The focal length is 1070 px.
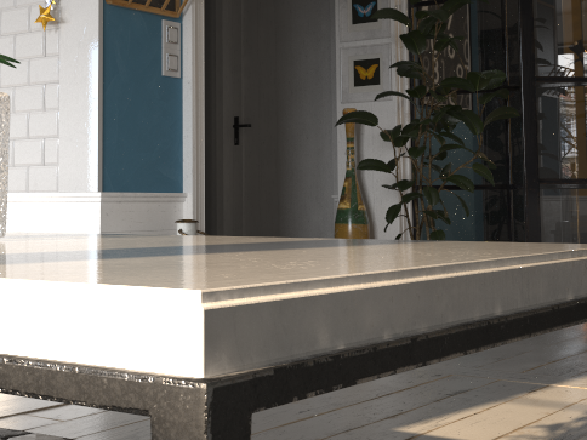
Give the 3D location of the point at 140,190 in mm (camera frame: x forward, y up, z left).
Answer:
(4684, 125, 672)

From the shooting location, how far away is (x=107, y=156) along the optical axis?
4502 mm

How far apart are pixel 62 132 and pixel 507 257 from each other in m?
3.88

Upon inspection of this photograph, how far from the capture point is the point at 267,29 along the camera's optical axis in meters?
7.62

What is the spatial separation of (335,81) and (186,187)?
2.55 metres

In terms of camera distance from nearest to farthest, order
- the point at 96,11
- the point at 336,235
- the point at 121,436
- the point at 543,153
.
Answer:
the point at 121,436 → the point at 96,11 → the point at 543,153 → the point at 336,235

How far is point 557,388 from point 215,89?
484cm

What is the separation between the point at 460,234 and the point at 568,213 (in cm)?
81

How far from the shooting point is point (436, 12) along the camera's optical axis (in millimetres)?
5906

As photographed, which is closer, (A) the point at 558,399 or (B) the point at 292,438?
(B) the point at 292,438

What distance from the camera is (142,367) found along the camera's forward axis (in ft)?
1.81

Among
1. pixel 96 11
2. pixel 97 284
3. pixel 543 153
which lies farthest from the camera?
pixel 543 153

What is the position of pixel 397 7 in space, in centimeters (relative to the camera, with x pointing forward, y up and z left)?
(669, 132, -65)

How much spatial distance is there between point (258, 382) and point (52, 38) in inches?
167

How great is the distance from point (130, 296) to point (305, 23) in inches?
277

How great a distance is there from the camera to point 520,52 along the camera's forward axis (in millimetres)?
5906

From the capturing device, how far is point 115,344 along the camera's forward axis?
0.56 m

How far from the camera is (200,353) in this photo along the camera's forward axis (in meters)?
0.53

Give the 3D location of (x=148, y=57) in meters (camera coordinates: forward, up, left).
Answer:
(4.72, 0.72, 0.65)

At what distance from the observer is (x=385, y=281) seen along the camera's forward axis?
2.31 feet

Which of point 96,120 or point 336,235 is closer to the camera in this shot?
point 96,120

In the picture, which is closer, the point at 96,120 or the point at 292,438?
the point at 292,438

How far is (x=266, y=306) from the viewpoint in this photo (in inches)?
22.8
